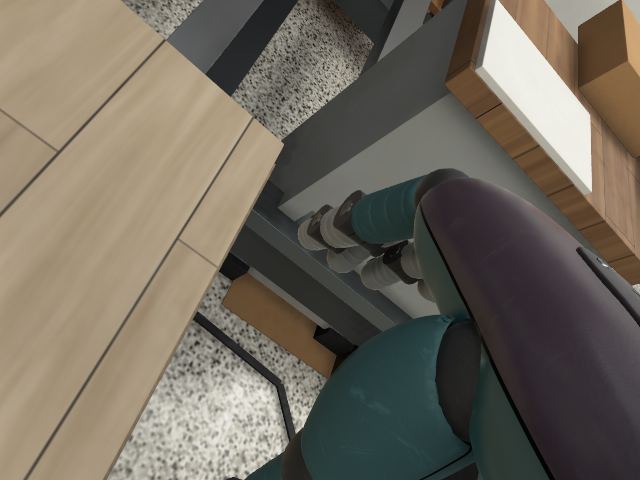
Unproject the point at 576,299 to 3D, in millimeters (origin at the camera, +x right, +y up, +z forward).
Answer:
(43, -10, 89)

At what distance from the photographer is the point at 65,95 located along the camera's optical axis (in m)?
0.544

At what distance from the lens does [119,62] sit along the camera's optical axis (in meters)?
0.599

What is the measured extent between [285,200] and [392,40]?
30.23 inches

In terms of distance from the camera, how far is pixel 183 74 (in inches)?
25.68

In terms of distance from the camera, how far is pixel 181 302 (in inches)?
21.54

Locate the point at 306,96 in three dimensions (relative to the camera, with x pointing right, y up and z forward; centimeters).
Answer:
(-4.9, 52.5, 196.2)

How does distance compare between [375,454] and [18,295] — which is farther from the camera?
[18,295]

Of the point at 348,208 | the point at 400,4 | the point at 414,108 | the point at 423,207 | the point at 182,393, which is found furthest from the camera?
the point at 400,4

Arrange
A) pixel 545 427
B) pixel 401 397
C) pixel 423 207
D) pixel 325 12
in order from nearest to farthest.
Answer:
pixel 545 427, pixel 401 397, pixel 423 207, pixel 325 12

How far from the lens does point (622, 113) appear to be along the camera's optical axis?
3.595 ft

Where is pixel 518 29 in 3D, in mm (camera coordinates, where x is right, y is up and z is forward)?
(348, 369, 941)

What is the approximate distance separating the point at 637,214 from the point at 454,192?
110.1cm

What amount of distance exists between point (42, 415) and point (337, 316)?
1.038 metres

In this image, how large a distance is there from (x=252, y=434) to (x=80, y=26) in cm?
107.1

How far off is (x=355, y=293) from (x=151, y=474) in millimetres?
608

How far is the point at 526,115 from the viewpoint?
83.2 centimetres

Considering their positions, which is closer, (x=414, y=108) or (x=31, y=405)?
(x=31, y=405)

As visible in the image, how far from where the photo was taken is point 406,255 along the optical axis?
212mm

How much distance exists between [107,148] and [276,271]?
834mm

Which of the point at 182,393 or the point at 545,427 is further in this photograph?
the point at 182,393

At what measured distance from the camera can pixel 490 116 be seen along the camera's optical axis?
85.0 centimetres

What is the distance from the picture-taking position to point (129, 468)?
1.155 m
